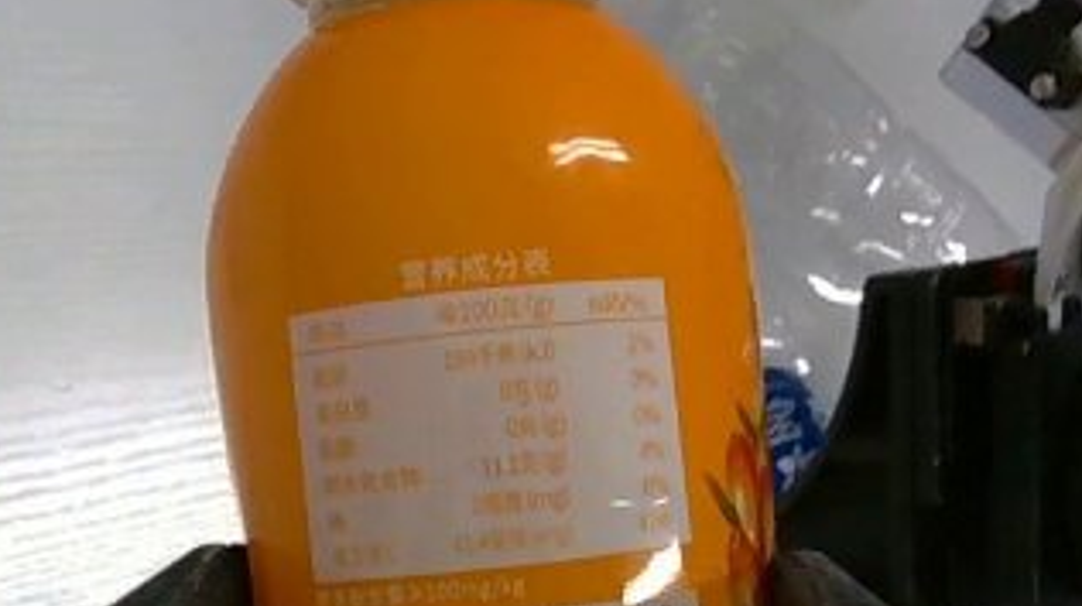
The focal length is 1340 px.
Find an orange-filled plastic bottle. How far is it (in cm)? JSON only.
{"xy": [481, 289], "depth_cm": 12.7}
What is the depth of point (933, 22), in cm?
61.2
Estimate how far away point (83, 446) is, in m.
0.315
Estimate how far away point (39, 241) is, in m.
0.329
